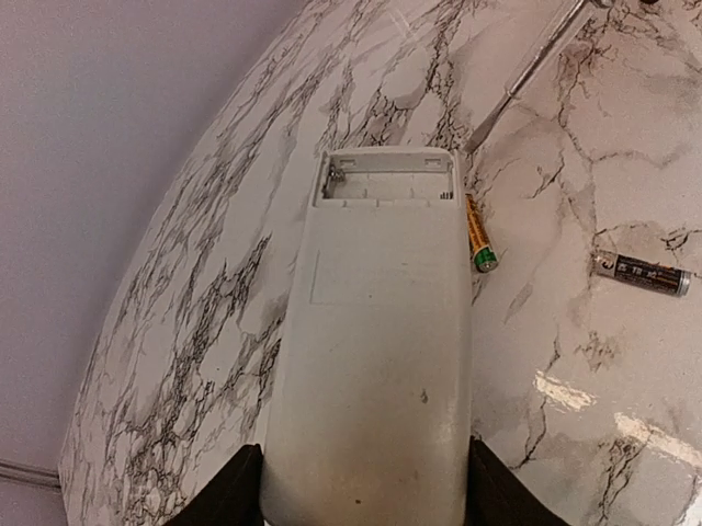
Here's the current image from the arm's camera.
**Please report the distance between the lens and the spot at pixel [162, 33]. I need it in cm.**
43.1

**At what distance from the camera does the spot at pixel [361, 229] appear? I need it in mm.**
112

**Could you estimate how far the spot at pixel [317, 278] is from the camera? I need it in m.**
0.106

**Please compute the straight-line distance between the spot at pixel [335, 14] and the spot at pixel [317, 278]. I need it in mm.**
476

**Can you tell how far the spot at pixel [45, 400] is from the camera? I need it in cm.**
44.8

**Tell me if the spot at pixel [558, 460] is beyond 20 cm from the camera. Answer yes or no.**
No.

